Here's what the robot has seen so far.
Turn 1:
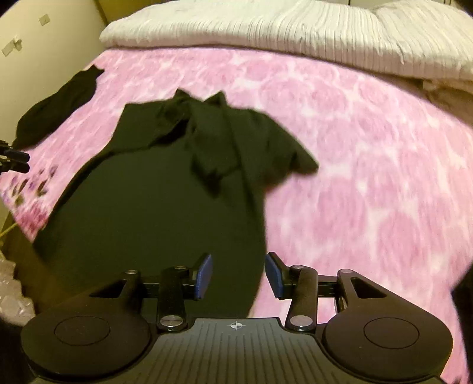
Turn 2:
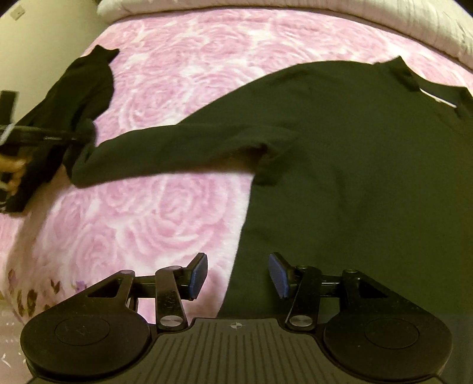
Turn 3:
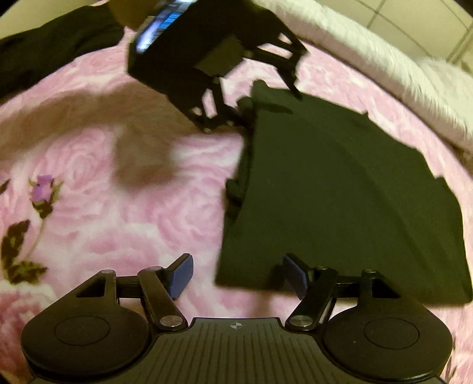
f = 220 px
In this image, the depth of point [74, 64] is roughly 24.4 cm.
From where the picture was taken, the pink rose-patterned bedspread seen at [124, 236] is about 16.2 cm away.
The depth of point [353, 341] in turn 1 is 4.3 cm.
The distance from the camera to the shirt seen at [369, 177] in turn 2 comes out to 17.7 cm.
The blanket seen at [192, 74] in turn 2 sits 28.3 cm from the camera.
